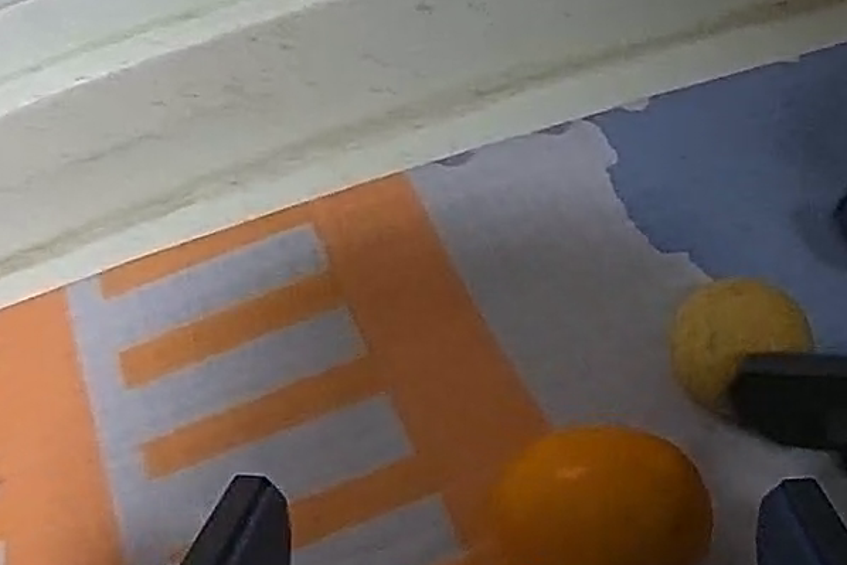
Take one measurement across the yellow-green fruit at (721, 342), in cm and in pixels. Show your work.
Real size ≈ 2.7 cm
Endpoints: (675, 377), (787, 295)
Apparent size = √((787 - 675)² + (377 - 295)²) = 139 px
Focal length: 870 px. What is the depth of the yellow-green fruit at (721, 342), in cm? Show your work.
Depth = focal length × real size / apparent size = 870 × 2.7 / 139 = 16.9 cm
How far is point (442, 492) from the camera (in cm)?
15.9
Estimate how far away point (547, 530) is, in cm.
13.3
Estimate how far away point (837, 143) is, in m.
0.225
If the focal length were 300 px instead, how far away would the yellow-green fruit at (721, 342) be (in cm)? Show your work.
Depth = focal length × real size / apparent size = 300 × 2.7 / 139 = 5.8 cm
